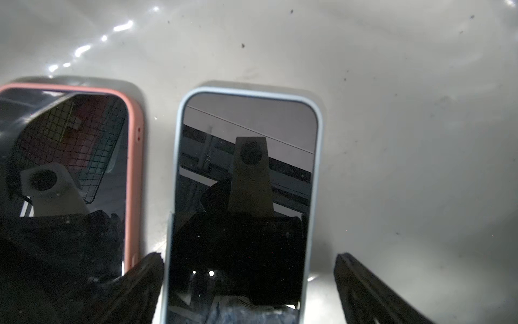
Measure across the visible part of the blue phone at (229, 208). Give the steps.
True size ≈ 7.6 cm
Opposite edges: (174, 204), (313, 215)
Size in the image = √((313 − 174)² + (215 − 204)²) = 139 px
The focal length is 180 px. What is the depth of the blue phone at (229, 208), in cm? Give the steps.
Distance = focal length × true size ÷ size in the image = 180 × 7.6 ÷ 139 = 9.8 cm
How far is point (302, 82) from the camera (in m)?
0.097
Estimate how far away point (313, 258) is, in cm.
10.0
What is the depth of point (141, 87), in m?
0.097
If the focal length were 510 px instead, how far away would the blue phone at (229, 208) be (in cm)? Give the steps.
Distance = focal length × true size ÷ size in the image = 510 × 7.6 ÷ 139 = 27.9 cm
